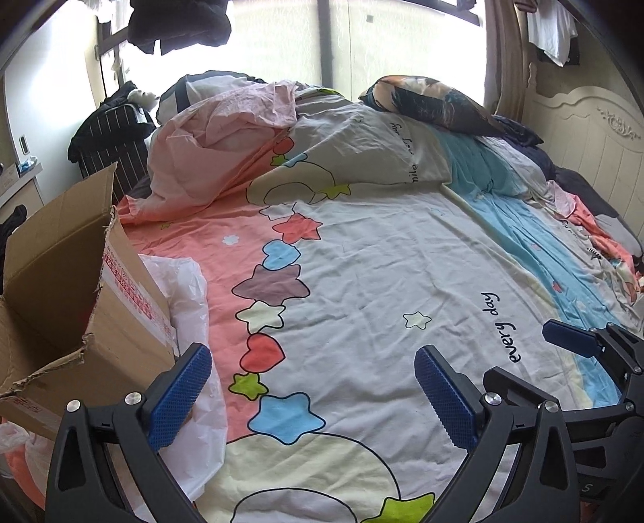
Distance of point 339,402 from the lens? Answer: It's about 213 mm away.
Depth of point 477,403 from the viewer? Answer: Roughly 62 mm.
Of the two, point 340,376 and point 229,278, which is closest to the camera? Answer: Point 340,376 is closer.
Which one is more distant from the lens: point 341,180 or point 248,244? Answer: Point 341,180, by depth.
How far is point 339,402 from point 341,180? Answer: It's about 421 mm.
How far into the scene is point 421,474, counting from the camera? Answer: About 151 mm from the camera.
